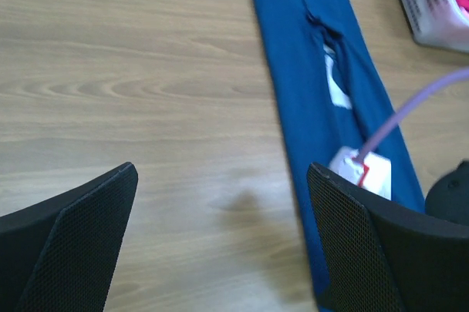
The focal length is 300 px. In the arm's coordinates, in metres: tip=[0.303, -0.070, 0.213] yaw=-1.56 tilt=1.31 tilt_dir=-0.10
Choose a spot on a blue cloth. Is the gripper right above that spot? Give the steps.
Blue cloth: pixel (313, 42)
Where the gripper would land: (160, 218)
Error right in the image ≈ 0.210 m
Error up in the image ≈ 0.275 m
Image right, in the arm's axes = (cos(yaw), sin(yaw)) = (cos(-1.56), sin(-1.56)) = (0.011, -1.000)
Image up, in the arm's axes = (-sin(yaw), cos(yaw)) = (1.000, 0.011)
Move = error right × image right + error up × image up = 0.210 × (0.011, -1.000) + 0.275 × (1.000, 0.011) = (0.277, -0.207) m
Goal = tip + move = (0.303, -0.070) + (0.277, -0.207) = (0.580, -0.277) m
Length of the move = √(0.277² + (-0.207)²) = 0.346 m
Lined up (within 0.02 m)? 0.346 ≥ 0.02, so no
